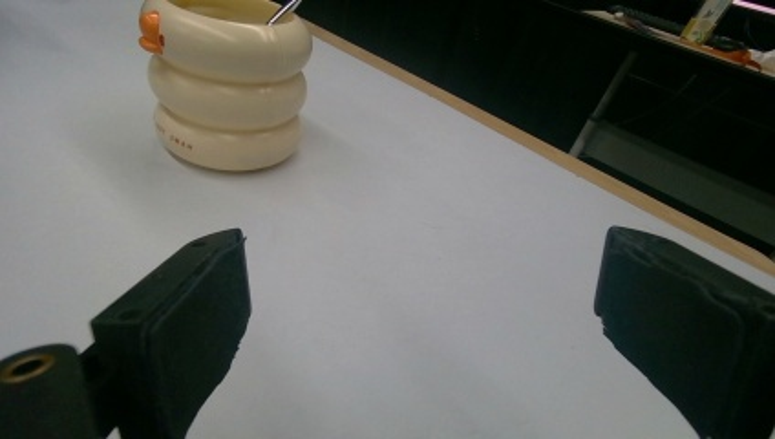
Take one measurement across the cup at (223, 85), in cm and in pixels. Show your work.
True size: about 9.7 cm
Opposite edges: (150, 85), (306, 85)
Size in pixels = 306 - 150 = 156 px
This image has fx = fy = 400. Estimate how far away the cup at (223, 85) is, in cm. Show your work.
Distance from the camera = focal length * true size / size in pixels = 400 * 9.7 / 156 = 24.9 cm
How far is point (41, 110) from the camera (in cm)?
28.6
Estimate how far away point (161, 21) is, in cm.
22.1
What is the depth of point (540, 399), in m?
0.197
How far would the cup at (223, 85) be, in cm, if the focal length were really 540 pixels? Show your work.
Distance from the camera = focal length * true size / size in pixels = 540 * 9.7 / 156 = 33.6 cm
